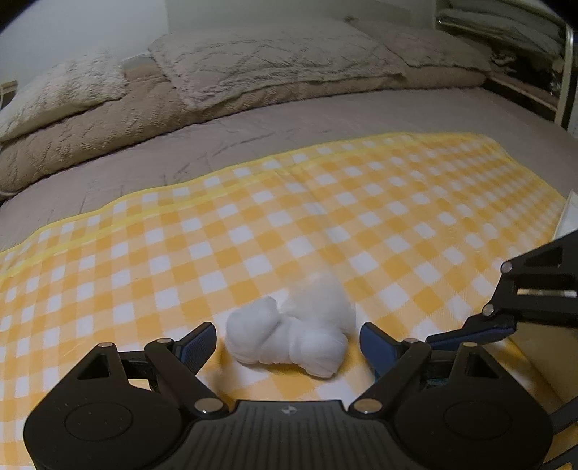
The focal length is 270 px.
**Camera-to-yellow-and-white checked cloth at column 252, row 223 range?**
It's roughly 25.3 cm from the lens.

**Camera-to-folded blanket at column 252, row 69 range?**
It's roughly 50.0 cm from the lens.

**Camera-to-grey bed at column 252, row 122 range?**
It's roughly 46.8 cm from the lens.

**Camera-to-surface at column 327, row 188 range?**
It's roughly 28.9 cm from the lens.

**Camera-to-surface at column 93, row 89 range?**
It's roughly 38.1 cm from the lens.

